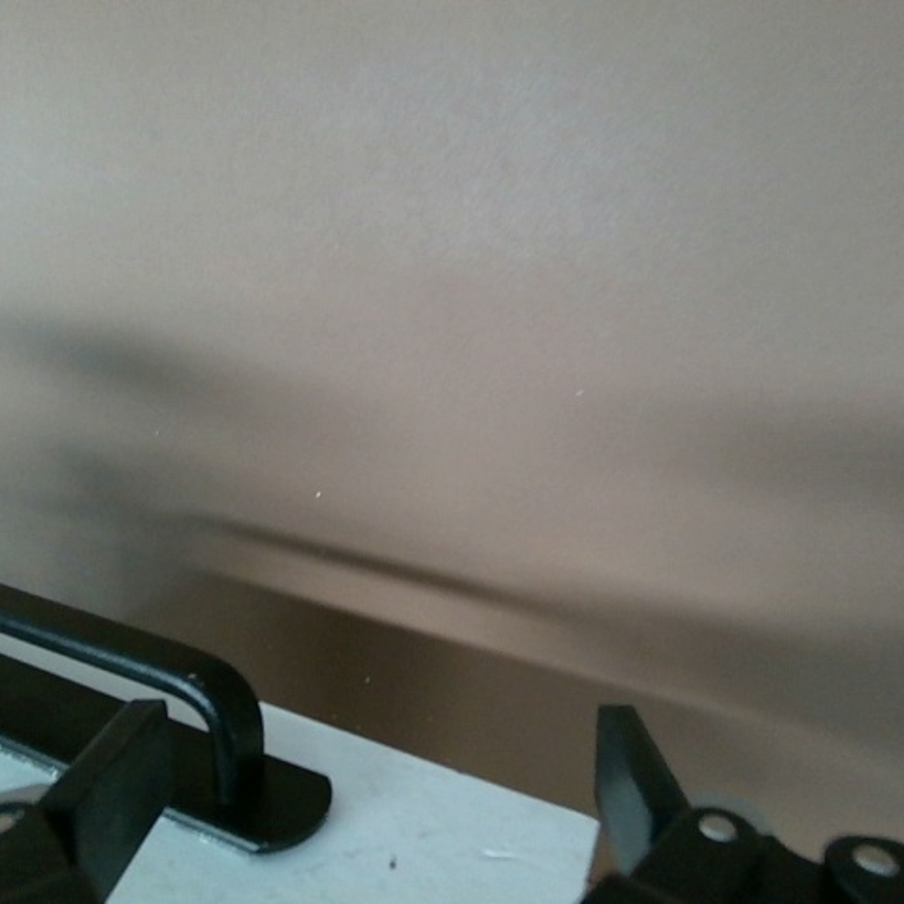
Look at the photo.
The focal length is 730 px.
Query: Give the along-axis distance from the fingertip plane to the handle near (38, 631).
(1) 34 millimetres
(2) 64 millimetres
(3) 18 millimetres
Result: 1
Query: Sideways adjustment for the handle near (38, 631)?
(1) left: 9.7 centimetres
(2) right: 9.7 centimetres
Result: 1
